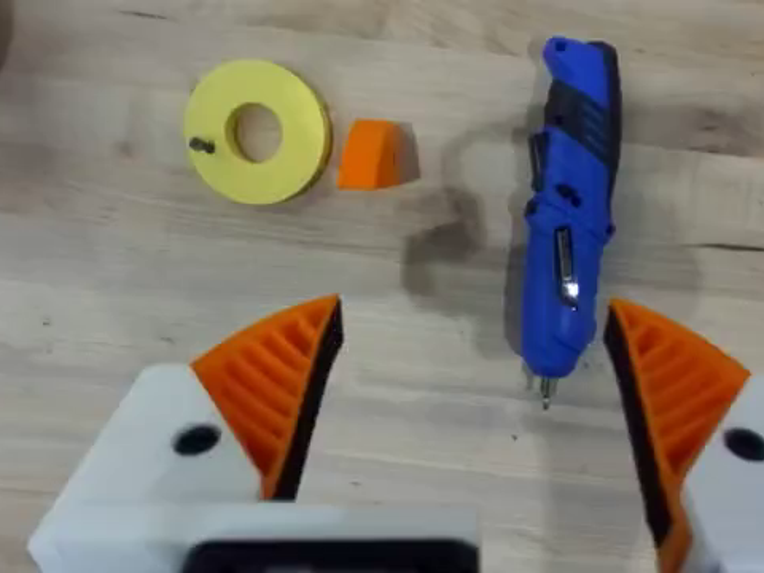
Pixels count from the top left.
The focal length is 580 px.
A gripper closing on the blue screwdriver needs an opening of about 0.05 metres.
The 3D distance between the blue screwdriver at pixel (569,223) and the small dark screw at pixel (201,144) comes to 0.23 metres.
The real-world length of the blue screwdriver comes to approximately 0.20 metres.
